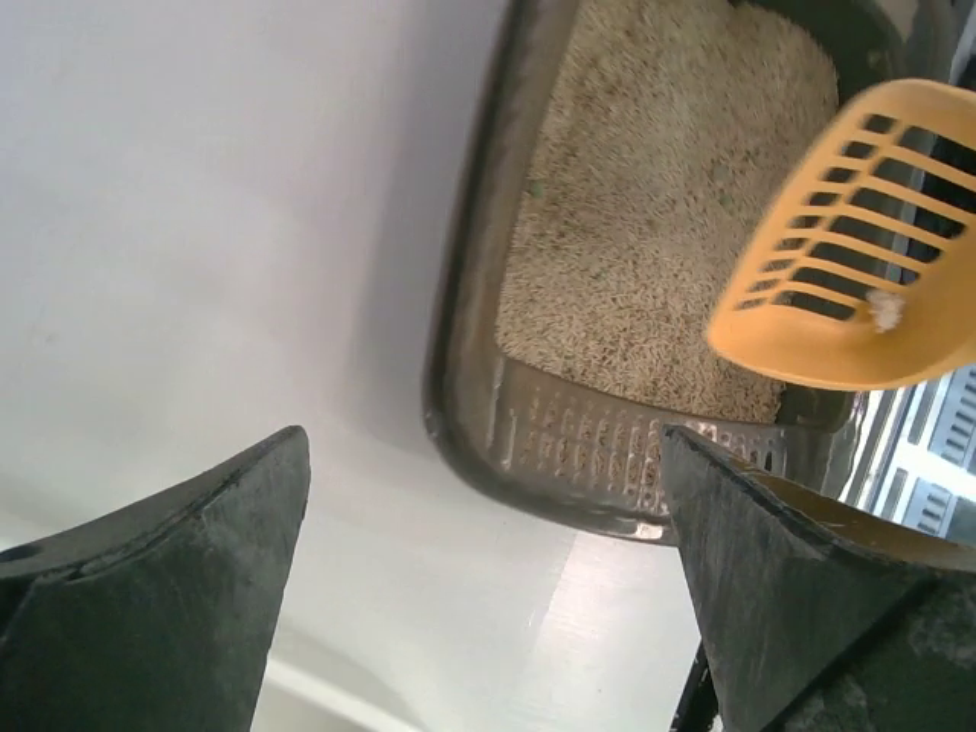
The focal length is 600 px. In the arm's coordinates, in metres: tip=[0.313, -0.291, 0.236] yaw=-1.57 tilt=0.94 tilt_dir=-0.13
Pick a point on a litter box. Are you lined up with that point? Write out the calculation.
Litter box: pixel (565, 450)
Going straight down, the gripper lands at: (433, 419)
Gap right in the picture ≈ 0.069 m
Gap up in the picture ≈ -0.018 m
Picture right, in the arm's axes = (cos(yaw), sin(yaw)) = (cos(-1.57), sin(-1.57)) = (0.001, -1.000)
Picture up, in the arm's axes = (-sin(yaw), cos(yaw)) = (1.000, 0.001)
Move = gap right × picture right + gap up × picture up = 0.069 × (0.001, -1.000) + (-0.018) × (1.000, 0.001) = (-0.018, -0.069) m
Target = tip + move = (0.313, -0.291) + (-0.018, -0.069) = (0.295, -0.360) m
Distance to move = √((-0.018)² + (-0.069)²) = 0.071 m
Lined up (within 0.02 m)? 0.071 ≥ 0.02, so no
